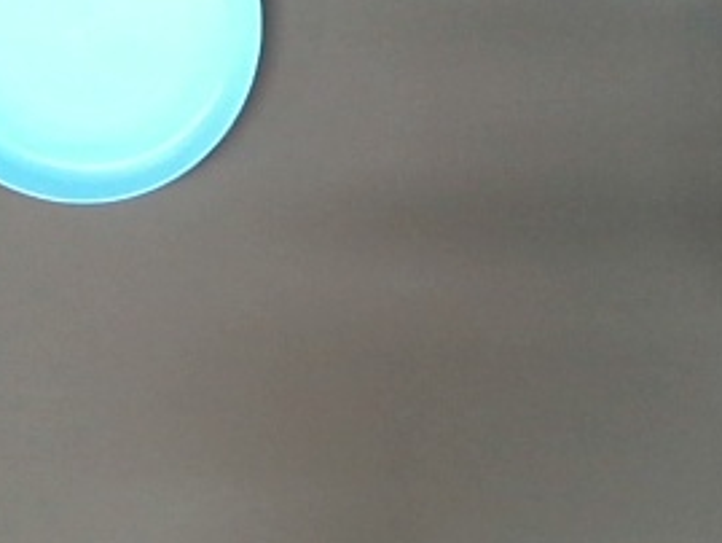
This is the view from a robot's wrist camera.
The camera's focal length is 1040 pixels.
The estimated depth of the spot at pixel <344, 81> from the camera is 540 millimeters.
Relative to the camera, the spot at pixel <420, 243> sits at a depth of 572 millimeters.
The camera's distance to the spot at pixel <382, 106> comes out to 545 millimeters.
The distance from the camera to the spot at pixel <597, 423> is 616 millimeters.
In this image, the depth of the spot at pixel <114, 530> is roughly 617 millimeters.
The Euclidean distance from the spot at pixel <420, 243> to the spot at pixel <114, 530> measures 250 millimeters.
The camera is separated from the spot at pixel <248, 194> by 556 millimeters.
